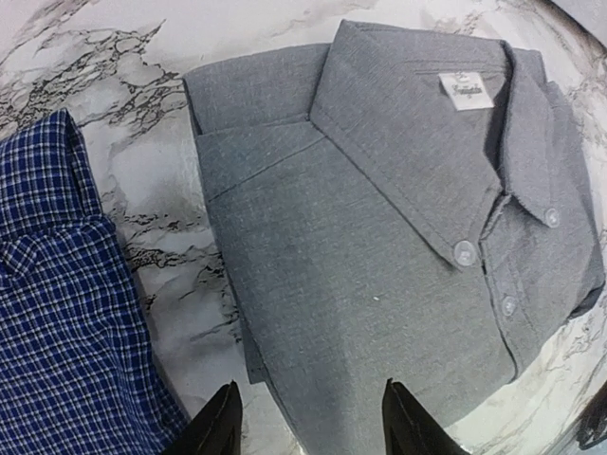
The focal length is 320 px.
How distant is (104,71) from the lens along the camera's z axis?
12.0cm

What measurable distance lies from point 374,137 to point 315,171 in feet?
0.091

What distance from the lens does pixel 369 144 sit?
0.123 m

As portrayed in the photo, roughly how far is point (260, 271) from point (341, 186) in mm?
45

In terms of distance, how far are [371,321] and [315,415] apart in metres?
0.050

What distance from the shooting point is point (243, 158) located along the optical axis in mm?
115

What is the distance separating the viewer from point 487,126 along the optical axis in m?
0.152

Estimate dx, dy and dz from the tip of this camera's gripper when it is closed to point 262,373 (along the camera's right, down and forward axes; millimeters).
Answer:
(-21, 6, 33)

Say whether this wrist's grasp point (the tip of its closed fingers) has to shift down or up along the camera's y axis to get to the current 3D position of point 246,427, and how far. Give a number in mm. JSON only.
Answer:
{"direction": "down", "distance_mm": 46}

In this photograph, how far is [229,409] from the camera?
0.264ft

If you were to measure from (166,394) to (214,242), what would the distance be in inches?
2.89

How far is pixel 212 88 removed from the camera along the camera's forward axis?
11.9 centimetres

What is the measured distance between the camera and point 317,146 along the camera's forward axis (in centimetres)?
12.2

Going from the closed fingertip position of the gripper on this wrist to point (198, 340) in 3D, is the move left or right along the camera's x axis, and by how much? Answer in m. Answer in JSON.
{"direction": "left", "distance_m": 0.052}

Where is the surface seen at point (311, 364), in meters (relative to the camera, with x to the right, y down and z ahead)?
(0.001, 0.054, 0.126)

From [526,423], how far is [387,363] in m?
0.210

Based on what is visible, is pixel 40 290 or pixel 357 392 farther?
pixel 357 392

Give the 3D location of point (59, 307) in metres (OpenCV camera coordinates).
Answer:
(-0.101, 0.030, 0.100)

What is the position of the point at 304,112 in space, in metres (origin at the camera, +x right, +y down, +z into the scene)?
(-0.002, -0.050, 0.124)

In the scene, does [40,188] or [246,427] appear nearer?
[40,188]

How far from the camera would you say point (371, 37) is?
126 millimetres

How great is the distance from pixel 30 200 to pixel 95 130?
45 mm

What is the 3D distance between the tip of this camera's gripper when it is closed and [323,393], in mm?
39

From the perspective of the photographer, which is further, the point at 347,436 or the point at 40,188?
the point at 347,436

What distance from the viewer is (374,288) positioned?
130 mm
